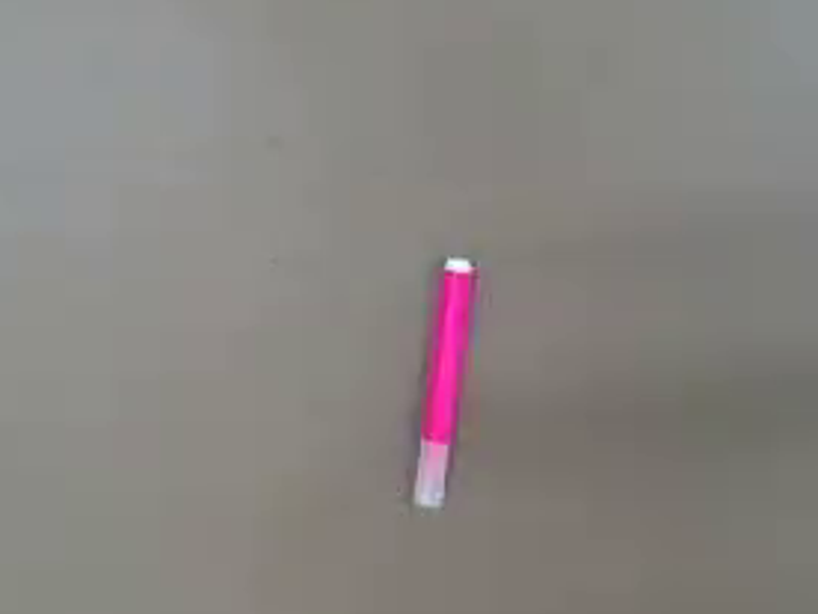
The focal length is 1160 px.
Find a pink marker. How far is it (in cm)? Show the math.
Pixel: (457, 274)
Edges: (426, 508), (461, 259)
Size in pixels = sqrt((461 - 426)**2 + (508 - 259)**2) = 251 px
Actual size ~ 13.2 cm
Depth = focal length * actual size / size in pixels = 1160 * 13.2 / 251 = 61.0 cm
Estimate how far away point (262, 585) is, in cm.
62.8
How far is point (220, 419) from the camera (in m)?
0.613
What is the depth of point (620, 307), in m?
0.606
